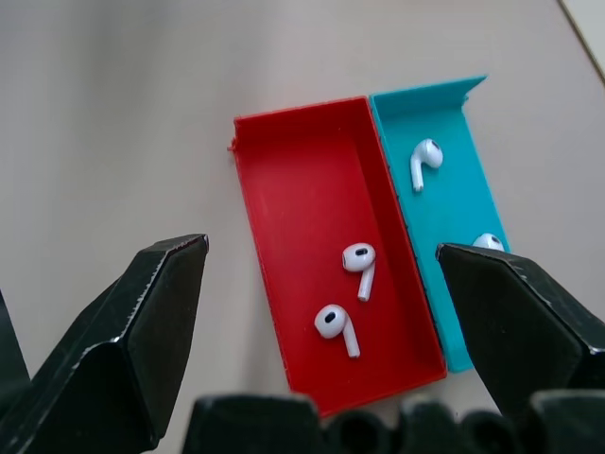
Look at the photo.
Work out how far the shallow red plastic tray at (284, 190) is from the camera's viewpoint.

211 mm

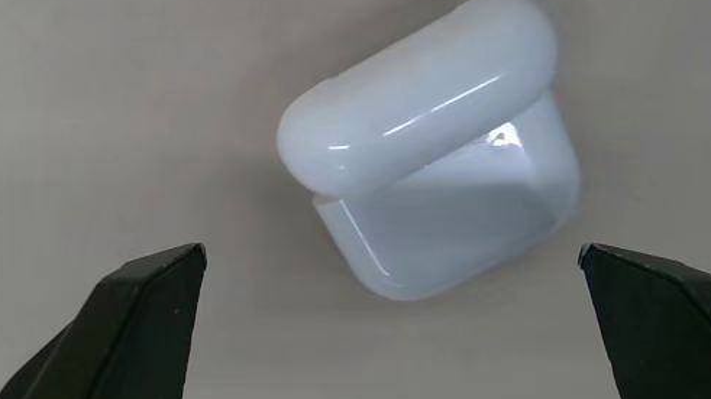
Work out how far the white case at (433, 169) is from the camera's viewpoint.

100 mm

